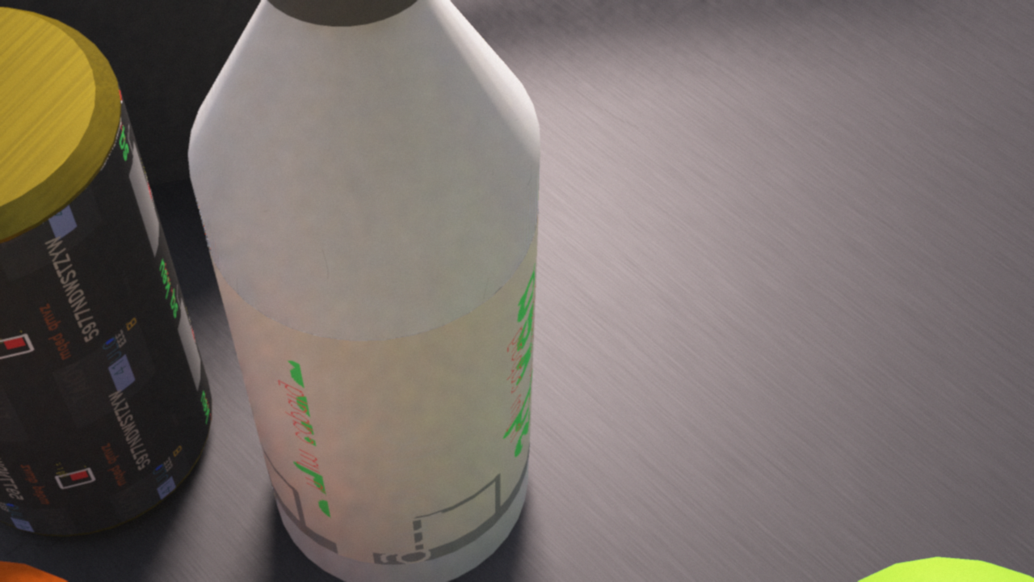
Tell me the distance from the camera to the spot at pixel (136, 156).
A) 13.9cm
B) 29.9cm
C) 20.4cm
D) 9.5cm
B)
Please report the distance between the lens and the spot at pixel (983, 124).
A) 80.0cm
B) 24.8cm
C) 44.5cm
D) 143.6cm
C)
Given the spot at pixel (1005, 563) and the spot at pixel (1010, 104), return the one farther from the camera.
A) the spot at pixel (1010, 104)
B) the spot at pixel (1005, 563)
A)
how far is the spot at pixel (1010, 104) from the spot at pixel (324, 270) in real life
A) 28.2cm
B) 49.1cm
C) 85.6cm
A)
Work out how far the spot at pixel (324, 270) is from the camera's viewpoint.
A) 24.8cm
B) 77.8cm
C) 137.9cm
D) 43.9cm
A)
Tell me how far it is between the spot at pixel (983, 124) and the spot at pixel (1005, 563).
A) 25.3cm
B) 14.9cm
B)
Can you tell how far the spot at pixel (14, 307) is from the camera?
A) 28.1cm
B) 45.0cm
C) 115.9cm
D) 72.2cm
A)
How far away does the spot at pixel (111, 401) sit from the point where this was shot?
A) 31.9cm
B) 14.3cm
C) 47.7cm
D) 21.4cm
A)
